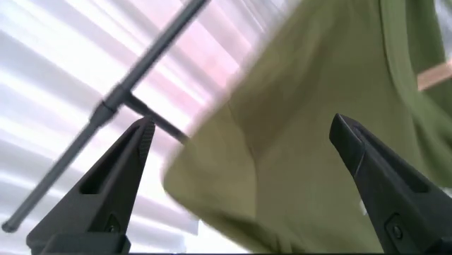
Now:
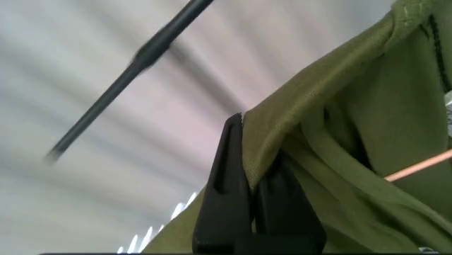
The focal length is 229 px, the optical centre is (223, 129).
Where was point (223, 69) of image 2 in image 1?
[185, 114]
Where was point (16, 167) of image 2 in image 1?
out of view
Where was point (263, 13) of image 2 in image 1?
[213, 59]
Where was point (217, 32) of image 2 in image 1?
[174, 81]
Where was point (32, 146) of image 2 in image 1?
out of view
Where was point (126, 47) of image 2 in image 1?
[84, 106]
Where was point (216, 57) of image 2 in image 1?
[176, 103]
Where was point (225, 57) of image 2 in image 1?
[185, 102]
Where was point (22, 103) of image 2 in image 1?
out of view
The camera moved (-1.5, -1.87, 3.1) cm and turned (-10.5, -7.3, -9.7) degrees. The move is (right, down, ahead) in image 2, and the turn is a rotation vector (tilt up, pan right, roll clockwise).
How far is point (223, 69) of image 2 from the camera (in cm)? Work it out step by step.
In image 1: (185, 114)
Lens distortion: small
With the camera's turn undone = (185, 114) rotated by (10.5, 7.3, 9.7) degrees = (220, 68)
Shift in x = 220 - 223 = -3 px, too small to triangulate
Estimated depth ~ 120.9 cm
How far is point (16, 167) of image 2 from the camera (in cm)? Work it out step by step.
In image 1: out of view, so can't triangulate
Estimated depth ~ 123.3 cm
